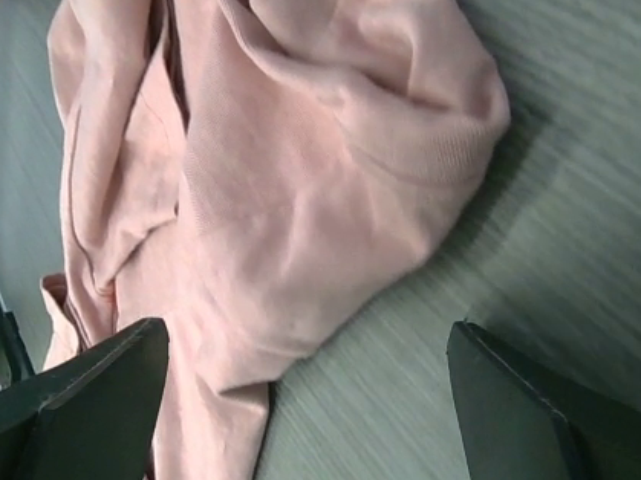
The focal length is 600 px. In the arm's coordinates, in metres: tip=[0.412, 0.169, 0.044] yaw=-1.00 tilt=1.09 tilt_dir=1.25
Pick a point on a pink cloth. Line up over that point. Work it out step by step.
Pink cloth: at (282, 103)
Going straight down, the gripper lands at: (397, 317)
Error right in the picture ≈ -0.038 m
Error up in the picture ≈ 0.063 m
Picture right, in the arm's axes = (cos(yaw), sin(yaw)) = (cos(-1.00), sin(-1.00)) = (0.540, -0.841)
Picture up, in the arm's axes = (-sin(yaw), cos(yaw)) = (0.841, 0.540)
Move = error right × picture right + error up × picture up = -0.038 × (0.540, -0.841) + 0.063 × (0.841, 0.540) = (0.032, 0.066) m
Target = tip + move = (0.412, 0.169) + (0.032, 0.066) = (0.444, 0.235) m
Length of the move = √(0.032² + 0.066²) = 0.073 m
Already lined up (within 0.02 m)? 0.073 ≥ 0.02, so no
